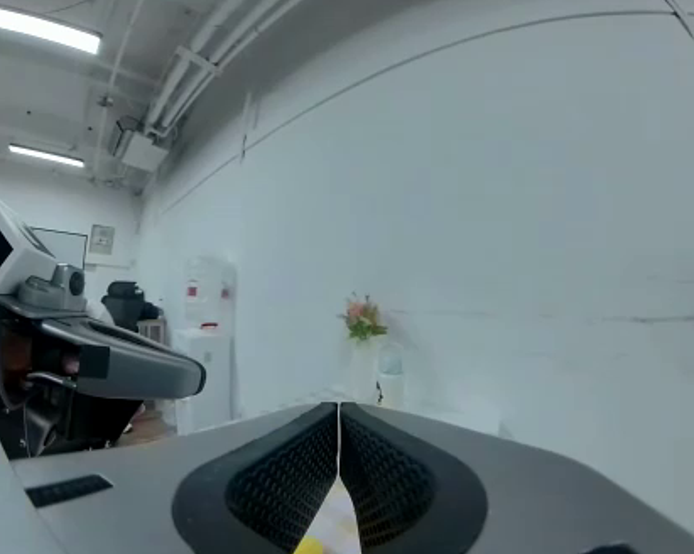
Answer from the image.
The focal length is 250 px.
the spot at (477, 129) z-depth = 70.4 cm
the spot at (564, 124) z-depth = 53.5 cm
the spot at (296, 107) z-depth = 129.8 cm
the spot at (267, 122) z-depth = 147.9 cm
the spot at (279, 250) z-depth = 127.0 cm
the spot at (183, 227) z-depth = 229.1 cm
